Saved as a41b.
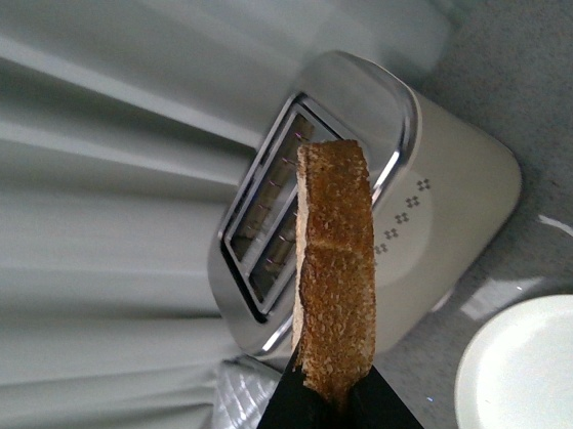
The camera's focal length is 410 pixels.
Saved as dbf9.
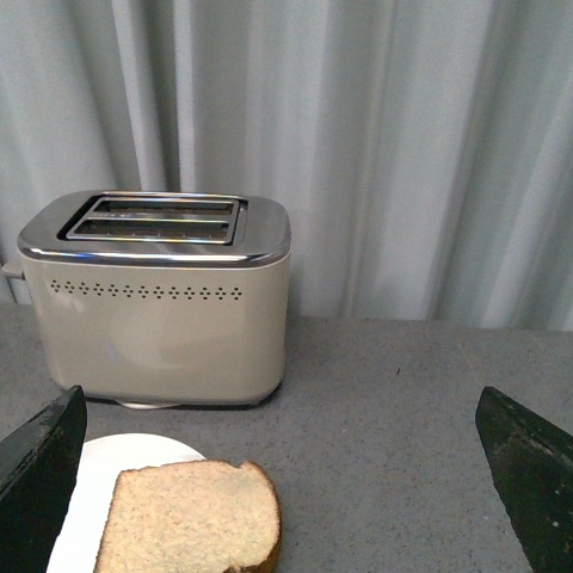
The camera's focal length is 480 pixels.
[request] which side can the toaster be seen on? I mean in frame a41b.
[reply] right
